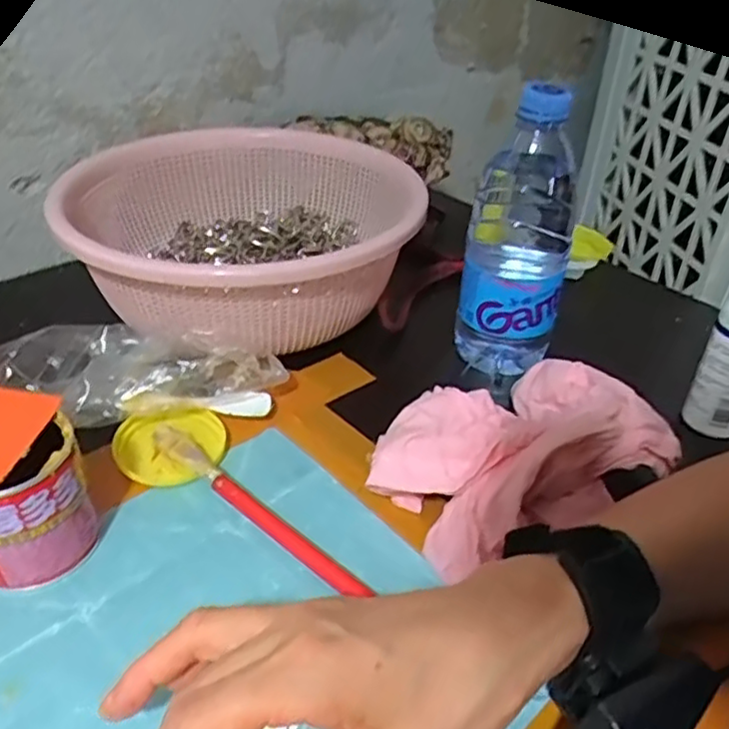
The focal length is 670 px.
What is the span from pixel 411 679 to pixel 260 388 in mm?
264

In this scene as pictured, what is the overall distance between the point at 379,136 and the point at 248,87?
144 millimetres

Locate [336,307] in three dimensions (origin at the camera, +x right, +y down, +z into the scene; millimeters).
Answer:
(-21, -42, 484)

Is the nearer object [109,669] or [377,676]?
[377,676]

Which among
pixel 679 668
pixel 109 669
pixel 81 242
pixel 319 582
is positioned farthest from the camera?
pixel 81 242

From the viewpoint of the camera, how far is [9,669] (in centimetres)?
30.4

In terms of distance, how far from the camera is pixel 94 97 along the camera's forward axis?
591 mm

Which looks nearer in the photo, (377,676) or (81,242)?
(377,676)

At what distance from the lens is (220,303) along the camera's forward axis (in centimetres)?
44.3

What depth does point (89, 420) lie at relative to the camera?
416 millimetres

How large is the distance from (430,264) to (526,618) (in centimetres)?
42.8

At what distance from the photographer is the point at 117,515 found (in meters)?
0.381

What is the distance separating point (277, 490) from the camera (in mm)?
394

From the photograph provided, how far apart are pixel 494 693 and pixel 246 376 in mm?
273

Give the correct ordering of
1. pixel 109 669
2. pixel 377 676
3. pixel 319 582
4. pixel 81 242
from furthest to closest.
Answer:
pixel 81 242 → pixel 319 582 → pixel 109 669 → pixel 377 676

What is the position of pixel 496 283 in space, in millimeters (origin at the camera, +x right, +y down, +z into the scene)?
(90, -55, 454)

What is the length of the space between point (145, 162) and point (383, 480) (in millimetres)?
396

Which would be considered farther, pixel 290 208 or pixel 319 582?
pixel 290 208

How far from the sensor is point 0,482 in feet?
0.984

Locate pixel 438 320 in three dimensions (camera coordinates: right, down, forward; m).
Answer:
(0.064, -0.038, 0.578)

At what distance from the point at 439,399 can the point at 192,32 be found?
0.441 m

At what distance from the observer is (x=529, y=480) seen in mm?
333

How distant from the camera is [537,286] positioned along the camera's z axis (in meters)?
0.453
